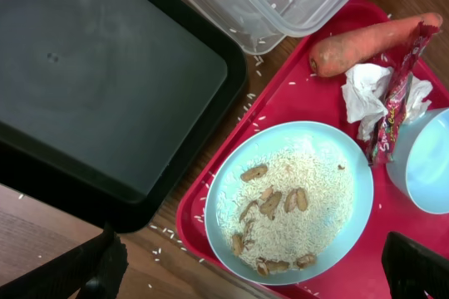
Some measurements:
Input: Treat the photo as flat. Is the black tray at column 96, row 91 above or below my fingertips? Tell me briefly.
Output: In the photo, the black tray at column 96, row 91 is above the fingertips.
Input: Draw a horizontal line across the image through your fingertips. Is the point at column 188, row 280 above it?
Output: No.
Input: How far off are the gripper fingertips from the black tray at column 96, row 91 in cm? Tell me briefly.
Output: Around 20.5 cm to the black tray at column 96, row 91.
